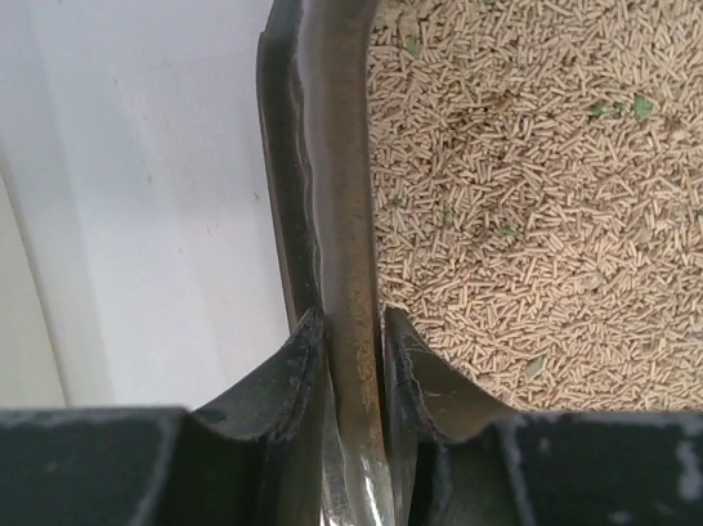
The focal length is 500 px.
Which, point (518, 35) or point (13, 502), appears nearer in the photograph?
point (13, 502)

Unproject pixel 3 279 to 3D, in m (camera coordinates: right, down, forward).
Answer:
(-0.156, 0.007, 0.226)

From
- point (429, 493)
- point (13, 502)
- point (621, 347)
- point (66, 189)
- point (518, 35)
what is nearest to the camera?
point (13, 502)

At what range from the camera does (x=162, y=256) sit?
0.730 feet

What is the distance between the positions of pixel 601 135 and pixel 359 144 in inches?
4.61

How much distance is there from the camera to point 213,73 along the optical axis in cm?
21.1

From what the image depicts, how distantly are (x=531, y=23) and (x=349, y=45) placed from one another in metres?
0.099

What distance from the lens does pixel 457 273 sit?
0.193 meters

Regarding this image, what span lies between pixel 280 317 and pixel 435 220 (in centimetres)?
8.2

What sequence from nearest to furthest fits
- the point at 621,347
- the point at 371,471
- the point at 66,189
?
the point at 371,471 < the point at 621,347 < the point at 66,189

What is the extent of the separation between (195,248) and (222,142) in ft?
0.157

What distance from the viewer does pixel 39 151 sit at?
0.220 m

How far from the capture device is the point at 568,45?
0.568ft

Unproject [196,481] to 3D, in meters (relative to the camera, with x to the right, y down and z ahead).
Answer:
(-0.011, 0.015, 0.036)

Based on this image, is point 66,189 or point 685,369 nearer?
point 685,369

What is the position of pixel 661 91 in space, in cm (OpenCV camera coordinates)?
(11.5, -6.3, 18.0)

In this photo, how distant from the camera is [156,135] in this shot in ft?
0.708

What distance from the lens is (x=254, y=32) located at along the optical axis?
0.207 meters

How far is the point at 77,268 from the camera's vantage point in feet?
0.741

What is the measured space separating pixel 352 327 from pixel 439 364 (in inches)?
1.23

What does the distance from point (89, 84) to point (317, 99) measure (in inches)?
6.09

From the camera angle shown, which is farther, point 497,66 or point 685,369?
point 685,369

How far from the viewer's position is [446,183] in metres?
0.185
